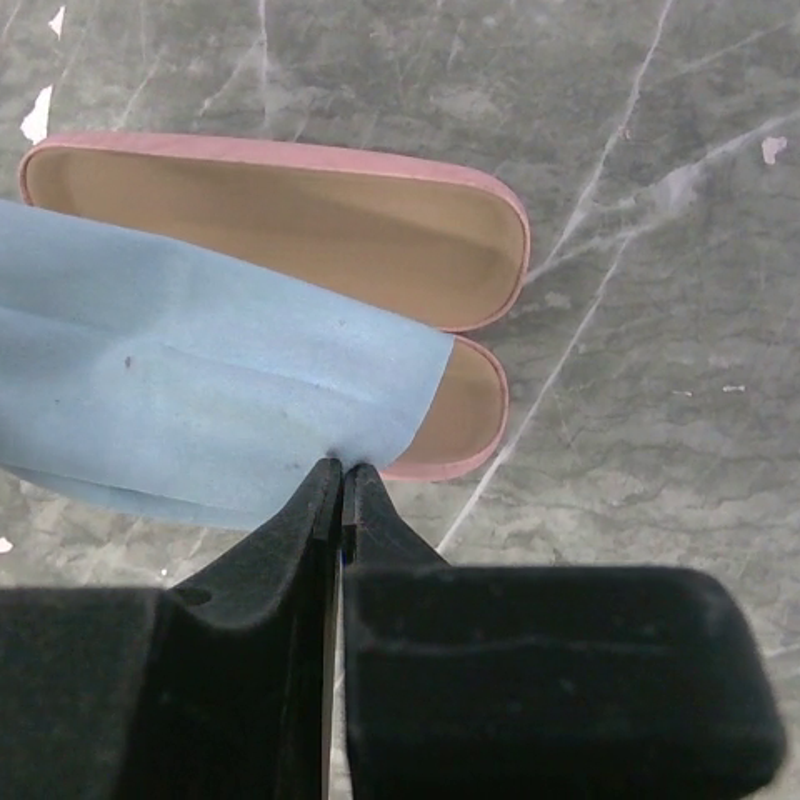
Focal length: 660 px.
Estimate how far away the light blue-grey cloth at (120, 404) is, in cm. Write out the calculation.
True size ≈ 6.6 cm
Opposite edges: (91, 502), (170, 241)
Size in the image = √((170 − 91)² + (502 − 241)²) = 273 px
Distance from the camera = focal length × true size / size in the image = 660 × 6.6 / 273 = 16.0 cm
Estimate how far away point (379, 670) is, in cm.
3.2
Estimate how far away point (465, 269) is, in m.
0.211
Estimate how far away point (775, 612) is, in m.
0.226
